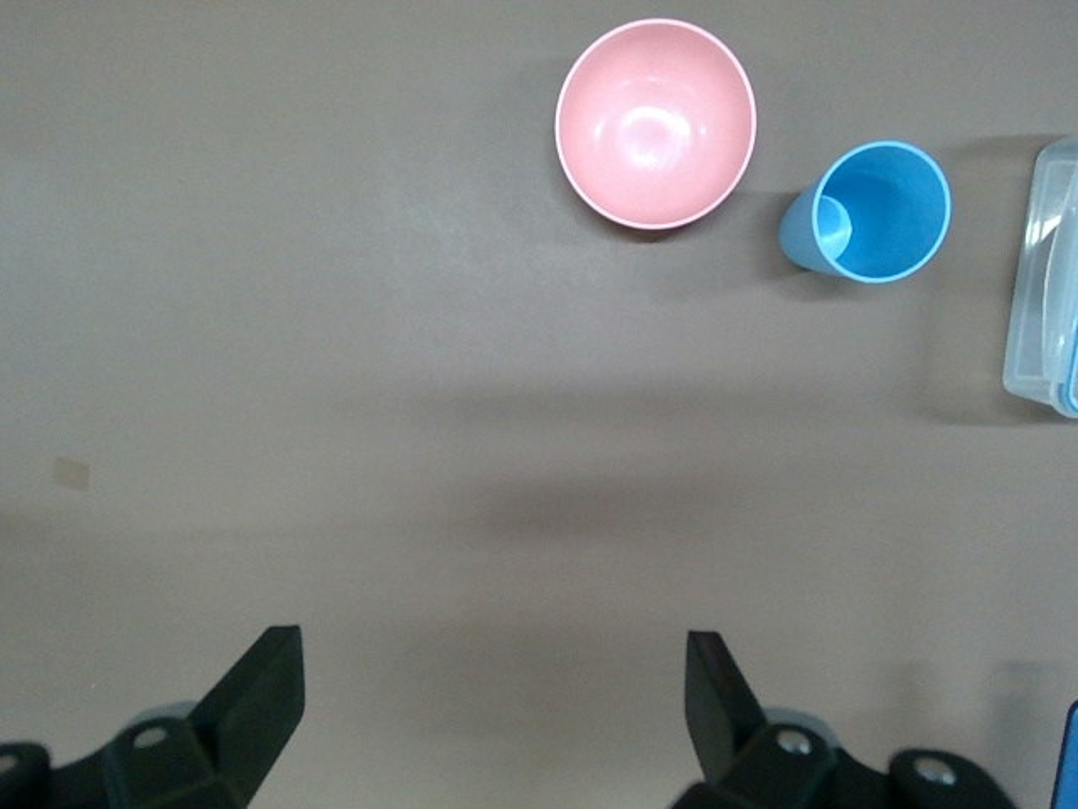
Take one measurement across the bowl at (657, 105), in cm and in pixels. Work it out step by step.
Physical span ≈ 13.5 cm
Opposite edges: (556, 123), (755, 123)
Span in the image = 755 − 556 = 199 px
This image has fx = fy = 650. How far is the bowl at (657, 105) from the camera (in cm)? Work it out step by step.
Depth = focal length × physical span ÷ span in the image = 650 × 13.5 ÷ 199 = 44.1 cm
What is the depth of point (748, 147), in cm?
43.4
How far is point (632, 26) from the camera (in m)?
0.43
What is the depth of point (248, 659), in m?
0.13
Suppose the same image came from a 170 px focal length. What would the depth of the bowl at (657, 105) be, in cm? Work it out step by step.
Depth = focal length × physical span ÷ span in the image = 170 × 13.5 ÷ 199 = 11.5 cm
